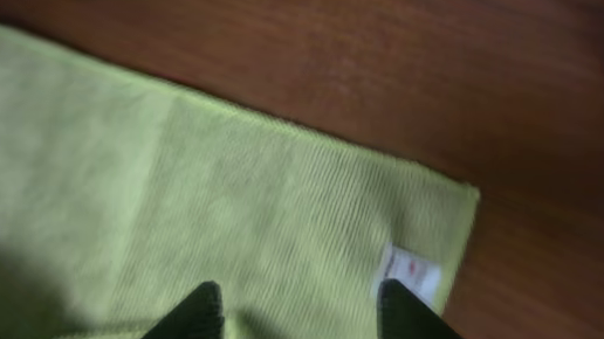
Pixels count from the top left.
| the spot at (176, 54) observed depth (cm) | 18.7 |
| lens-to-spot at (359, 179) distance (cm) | 16.7 |
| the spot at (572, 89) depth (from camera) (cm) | 15.6 |
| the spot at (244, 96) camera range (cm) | 17.9 |
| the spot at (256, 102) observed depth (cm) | 17.8 |
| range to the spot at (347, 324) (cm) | 16.2 |
